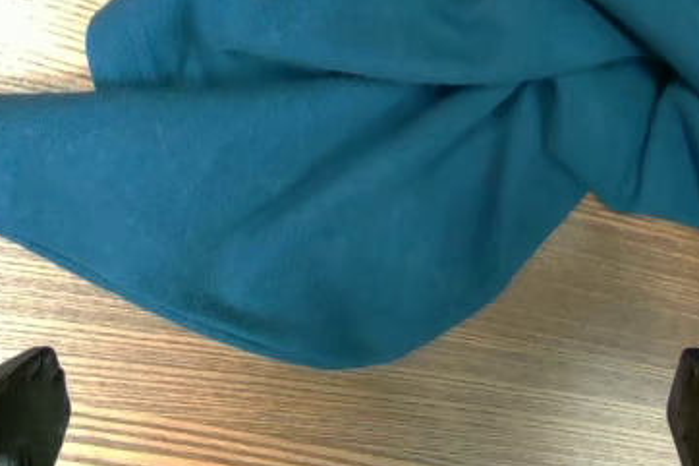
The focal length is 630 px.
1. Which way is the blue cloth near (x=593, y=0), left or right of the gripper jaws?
right
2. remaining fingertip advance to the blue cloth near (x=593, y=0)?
6.7 in
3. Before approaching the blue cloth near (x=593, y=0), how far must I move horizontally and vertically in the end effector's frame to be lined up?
right: 3.3 in, up: 0.8 in
